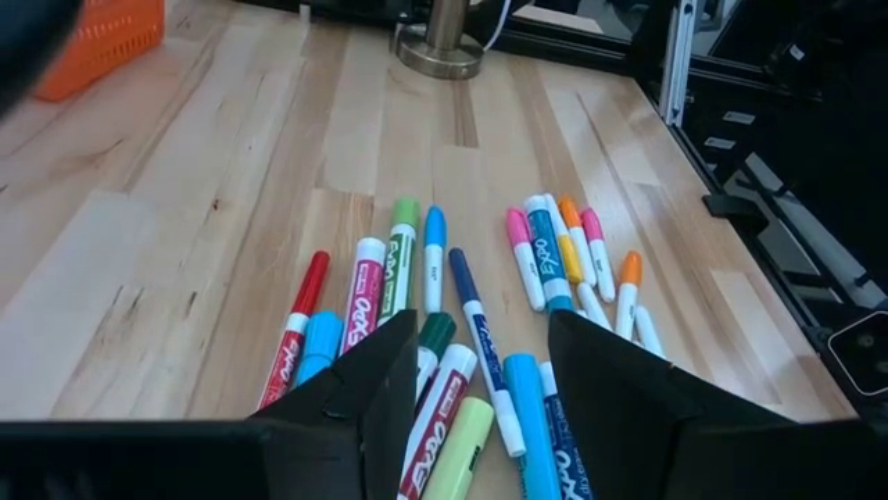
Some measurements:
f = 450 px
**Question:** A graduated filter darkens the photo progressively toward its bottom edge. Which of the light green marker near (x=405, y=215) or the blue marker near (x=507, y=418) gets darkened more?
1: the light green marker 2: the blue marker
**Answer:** 2

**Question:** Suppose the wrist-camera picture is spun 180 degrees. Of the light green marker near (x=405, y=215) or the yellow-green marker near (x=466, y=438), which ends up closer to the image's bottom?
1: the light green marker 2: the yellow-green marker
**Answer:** 1

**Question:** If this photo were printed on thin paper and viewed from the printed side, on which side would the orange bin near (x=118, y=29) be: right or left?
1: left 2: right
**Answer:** 1

